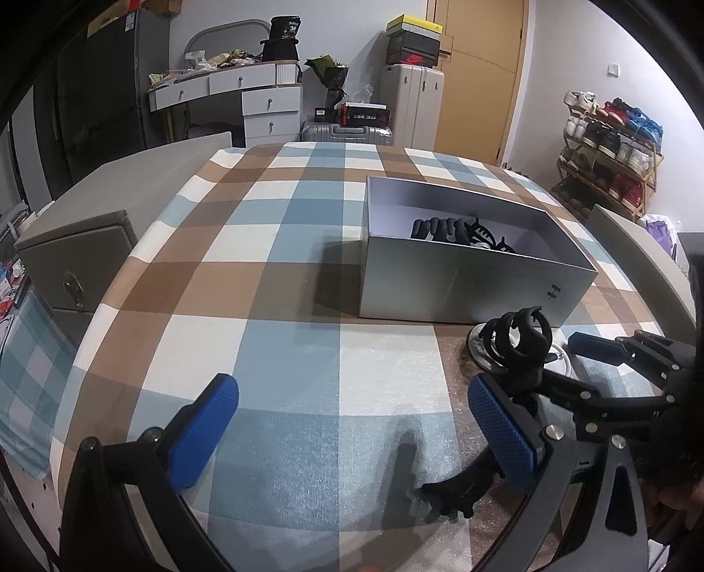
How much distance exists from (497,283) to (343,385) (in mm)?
114

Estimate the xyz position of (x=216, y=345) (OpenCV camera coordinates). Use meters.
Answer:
(-0.088, 0.029, 0.158)

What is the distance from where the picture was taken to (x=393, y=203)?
0.220 metres

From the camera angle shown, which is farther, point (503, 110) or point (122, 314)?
point (503, 110)

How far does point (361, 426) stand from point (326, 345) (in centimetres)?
5.6

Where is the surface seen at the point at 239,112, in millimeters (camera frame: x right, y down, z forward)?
(-807, -1332, 1458)

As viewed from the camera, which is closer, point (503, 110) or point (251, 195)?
point (251, 195)

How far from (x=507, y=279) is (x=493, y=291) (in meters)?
0.013

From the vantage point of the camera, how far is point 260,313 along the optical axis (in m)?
0.179

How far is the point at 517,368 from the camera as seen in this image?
138 mm

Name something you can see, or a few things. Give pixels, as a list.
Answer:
- shoe rack (611, 149)
- grey cabinet (79, 264)

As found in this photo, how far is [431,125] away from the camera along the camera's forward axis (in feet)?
4.422

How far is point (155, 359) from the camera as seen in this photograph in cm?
14.3

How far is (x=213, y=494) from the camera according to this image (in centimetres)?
9.5

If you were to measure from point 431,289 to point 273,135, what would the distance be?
161.8cm

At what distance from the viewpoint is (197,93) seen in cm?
101.5

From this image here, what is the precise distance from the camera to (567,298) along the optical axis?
0.162 metres

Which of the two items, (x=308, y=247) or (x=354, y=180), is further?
(x=354, y=180)
